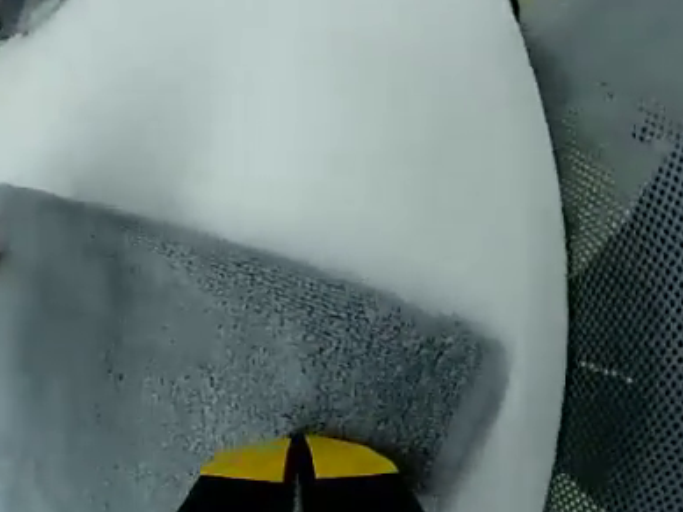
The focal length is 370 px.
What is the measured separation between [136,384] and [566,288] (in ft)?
0.57

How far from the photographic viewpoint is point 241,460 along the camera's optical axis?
0.302 ft

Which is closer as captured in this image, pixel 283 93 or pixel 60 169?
pixel 283 93

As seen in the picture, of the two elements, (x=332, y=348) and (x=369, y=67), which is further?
(x=369, y=67)

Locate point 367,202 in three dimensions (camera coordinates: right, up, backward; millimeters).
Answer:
(10, 20, -138)

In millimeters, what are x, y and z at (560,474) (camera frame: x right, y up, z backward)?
(82, -77, -100)

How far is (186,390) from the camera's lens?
128 mm

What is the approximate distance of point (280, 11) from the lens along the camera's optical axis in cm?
17.5

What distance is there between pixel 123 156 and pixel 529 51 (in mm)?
215

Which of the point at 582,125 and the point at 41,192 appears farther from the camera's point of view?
the point at 41,192

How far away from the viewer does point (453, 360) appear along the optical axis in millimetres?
116

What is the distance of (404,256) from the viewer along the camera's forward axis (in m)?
0.13

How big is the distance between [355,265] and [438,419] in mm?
62

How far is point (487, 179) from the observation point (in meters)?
0.13

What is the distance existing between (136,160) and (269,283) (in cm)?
10.4

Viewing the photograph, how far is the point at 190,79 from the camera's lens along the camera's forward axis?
0.17 m

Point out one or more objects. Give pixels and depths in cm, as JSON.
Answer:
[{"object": "white table", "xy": [294, 72], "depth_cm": 16.0}, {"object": "grey towel", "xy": [188, 351], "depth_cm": 13.0}]

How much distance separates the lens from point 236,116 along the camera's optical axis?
15.9 centimetres
